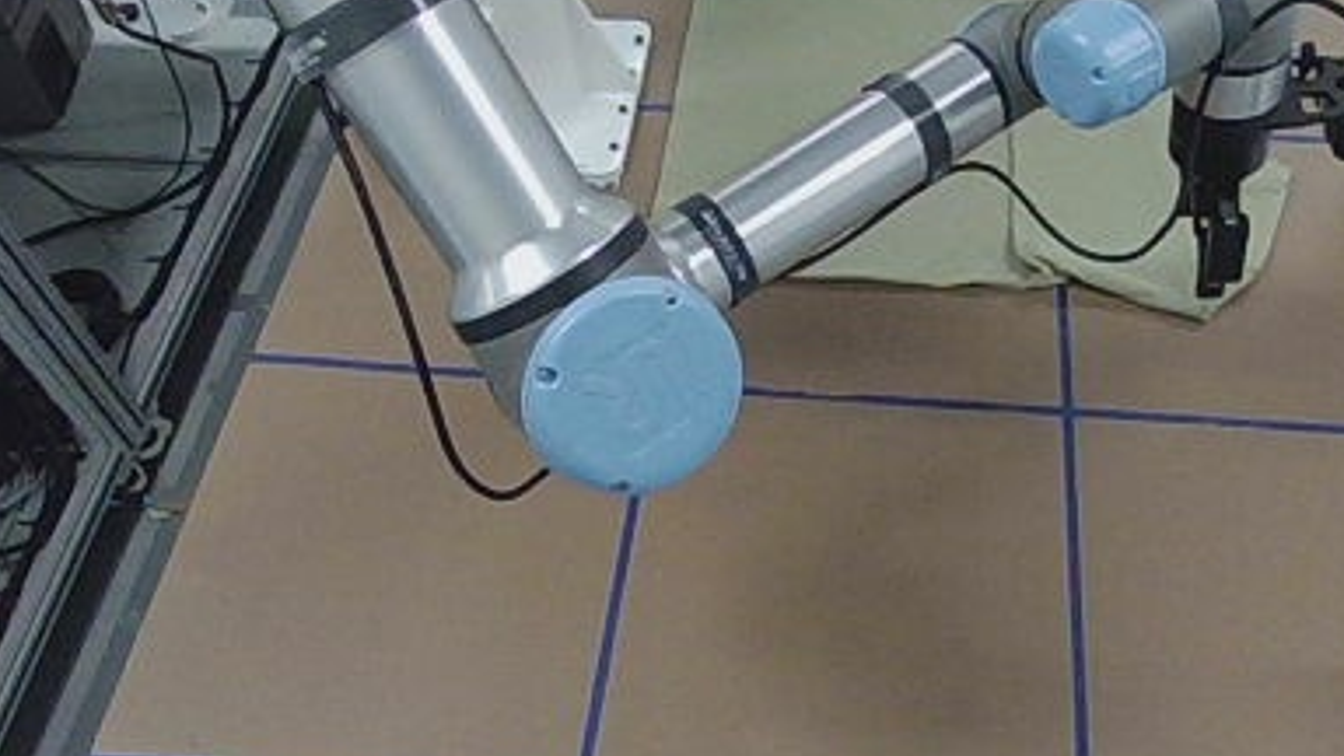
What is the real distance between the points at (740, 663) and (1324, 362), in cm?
64.8
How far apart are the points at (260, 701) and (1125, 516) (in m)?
0.762
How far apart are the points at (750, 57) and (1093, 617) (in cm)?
80.2
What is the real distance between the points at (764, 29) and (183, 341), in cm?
132.4
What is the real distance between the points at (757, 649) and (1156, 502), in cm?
39.0
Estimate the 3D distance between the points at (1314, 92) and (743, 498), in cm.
58.3
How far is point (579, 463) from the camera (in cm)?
65.6
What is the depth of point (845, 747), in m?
1.049
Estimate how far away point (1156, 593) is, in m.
1.126
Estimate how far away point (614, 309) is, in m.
0.639
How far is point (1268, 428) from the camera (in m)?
1.229
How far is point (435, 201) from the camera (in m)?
0.637
